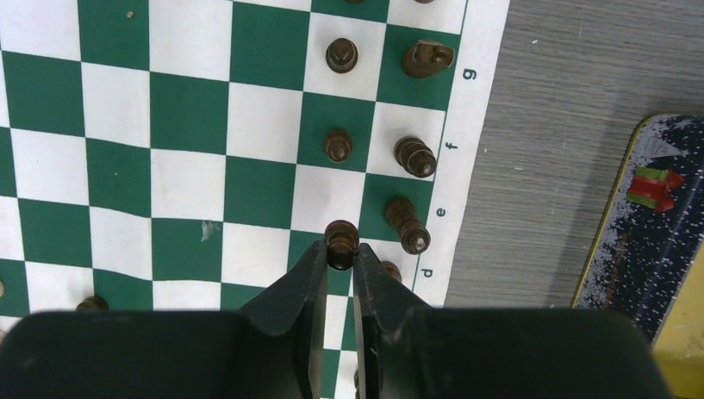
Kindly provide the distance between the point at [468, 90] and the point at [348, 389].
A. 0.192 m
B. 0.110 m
A. 0.192 m
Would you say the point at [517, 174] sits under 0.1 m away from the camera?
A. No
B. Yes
A. No
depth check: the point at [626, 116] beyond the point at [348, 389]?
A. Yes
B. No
B. No
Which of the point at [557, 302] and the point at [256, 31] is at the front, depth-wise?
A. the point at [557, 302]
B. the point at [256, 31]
B. the point at [256, 31]
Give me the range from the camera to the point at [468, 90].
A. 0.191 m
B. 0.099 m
A. 0.191 m
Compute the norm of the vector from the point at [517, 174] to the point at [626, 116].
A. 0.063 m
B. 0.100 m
A. 0.063 m
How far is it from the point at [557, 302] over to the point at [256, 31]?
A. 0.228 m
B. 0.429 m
A. 0.228 m
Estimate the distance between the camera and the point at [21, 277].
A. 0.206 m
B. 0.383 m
A. 0.206 m
